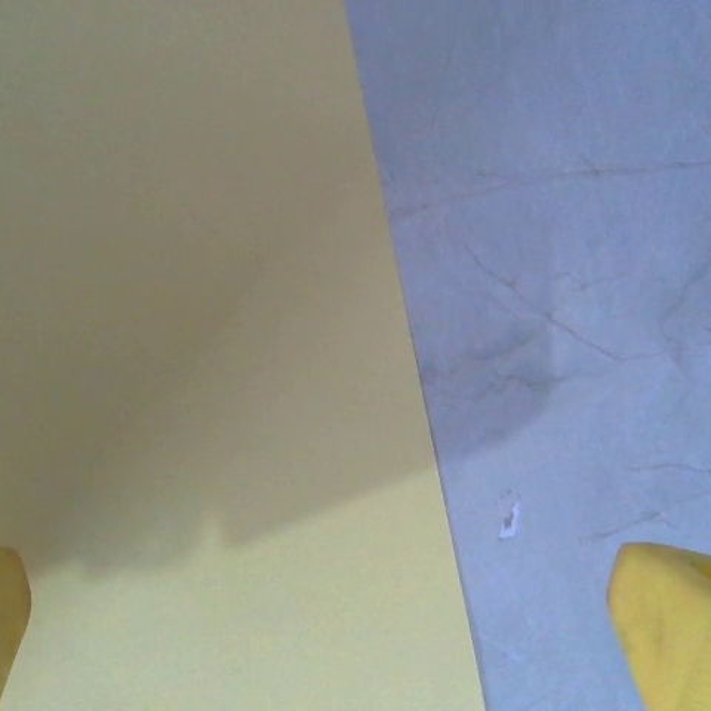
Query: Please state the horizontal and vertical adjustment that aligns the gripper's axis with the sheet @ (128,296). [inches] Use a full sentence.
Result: In the tool frame, pointing the fingers straight at the sheet @ (128,296) calls for a shift of 1.3 in left and 1.4 in up.
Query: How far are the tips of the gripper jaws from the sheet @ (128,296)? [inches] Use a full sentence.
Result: From the fingertips, the distance to the sheet @ (128,296) comes to 2.3 in.
